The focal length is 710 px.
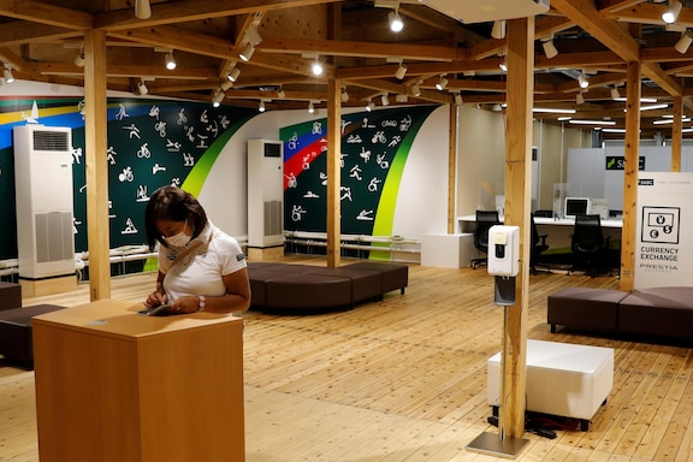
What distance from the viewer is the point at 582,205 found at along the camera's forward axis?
12849 mm

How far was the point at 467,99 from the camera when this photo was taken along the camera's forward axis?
13.3 m

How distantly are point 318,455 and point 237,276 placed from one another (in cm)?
161

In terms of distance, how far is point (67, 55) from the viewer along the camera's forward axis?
10207mm

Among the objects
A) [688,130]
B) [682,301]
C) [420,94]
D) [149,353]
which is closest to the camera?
[149,353]

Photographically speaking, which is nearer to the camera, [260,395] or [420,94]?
[260,395]

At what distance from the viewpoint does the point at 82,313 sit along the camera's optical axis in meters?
3.22

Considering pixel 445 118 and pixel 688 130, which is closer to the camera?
pixel 445 118

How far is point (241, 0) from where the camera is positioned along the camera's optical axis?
5943mm

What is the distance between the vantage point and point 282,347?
7.31 metres

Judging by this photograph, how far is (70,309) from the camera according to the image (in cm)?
332

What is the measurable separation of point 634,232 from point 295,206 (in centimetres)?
813

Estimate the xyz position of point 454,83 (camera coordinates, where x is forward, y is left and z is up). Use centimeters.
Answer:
(1117, -172, 235)

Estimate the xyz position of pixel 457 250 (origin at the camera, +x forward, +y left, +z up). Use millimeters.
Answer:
(13094, -2089, -372)

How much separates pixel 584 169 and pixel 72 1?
44.2 feet

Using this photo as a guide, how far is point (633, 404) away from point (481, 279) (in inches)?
253

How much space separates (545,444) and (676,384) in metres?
1.99

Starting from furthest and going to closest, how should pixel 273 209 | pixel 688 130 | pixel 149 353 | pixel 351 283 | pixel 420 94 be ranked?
1. pixel 688 130
2. pixel 273 209
3. pixel 420 94
4. pixel 351 283
5. pixel 149 353

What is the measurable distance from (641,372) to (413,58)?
4383mm

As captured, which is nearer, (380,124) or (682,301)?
(682,301)

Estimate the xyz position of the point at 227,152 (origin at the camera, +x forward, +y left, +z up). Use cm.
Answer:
(1421, 231, 155)

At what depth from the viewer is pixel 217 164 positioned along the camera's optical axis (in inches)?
551

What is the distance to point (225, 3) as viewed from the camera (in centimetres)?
605
